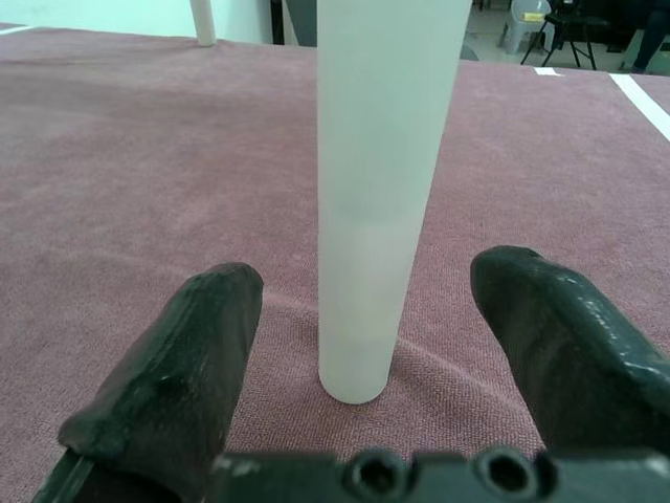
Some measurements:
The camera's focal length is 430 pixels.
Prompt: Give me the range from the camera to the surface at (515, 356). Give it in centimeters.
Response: The depth is 8.8 centimeters.

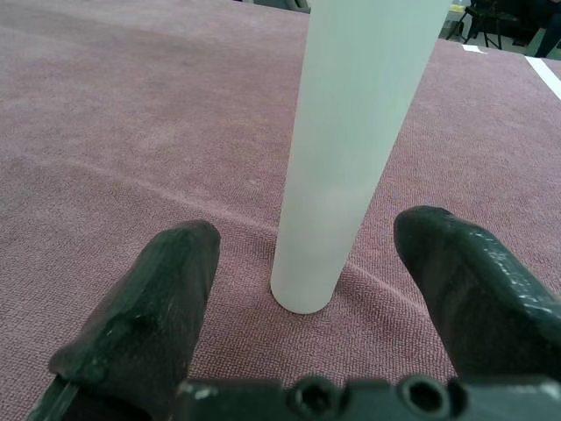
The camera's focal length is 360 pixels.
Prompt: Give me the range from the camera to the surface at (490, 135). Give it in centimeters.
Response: The depth is 32.7 centimeters.

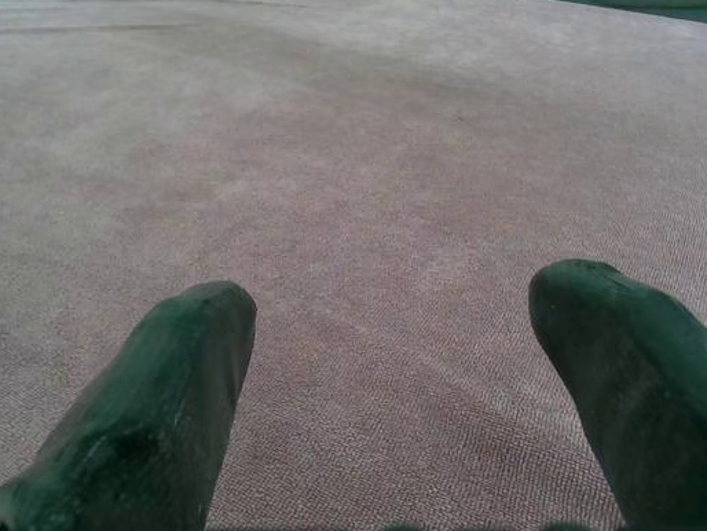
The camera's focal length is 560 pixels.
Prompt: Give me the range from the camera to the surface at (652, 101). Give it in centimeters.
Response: The depth is 39.6 centimeters.

